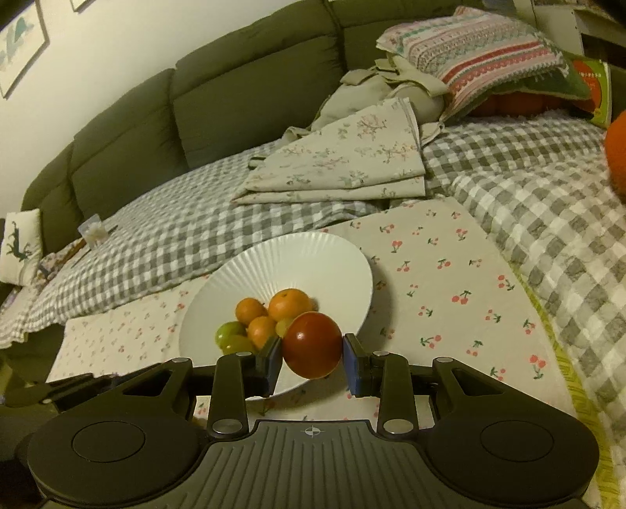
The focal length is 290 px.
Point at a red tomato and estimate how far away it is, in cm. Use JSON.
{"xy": [312, 342], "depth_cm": 12.9}
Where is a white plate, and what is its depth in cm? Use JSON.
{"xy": [324, 266], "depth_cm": 31.4}
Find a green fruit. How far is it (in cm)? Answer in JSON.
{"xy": [227, 329], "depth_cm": 27.2}
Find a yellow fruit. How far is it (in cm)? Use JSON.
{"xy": [249, 308], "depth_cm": 29.2}
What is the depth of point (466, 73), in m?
0.357
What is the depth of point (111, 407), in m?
0.054
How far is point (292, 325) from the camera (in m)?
0.137
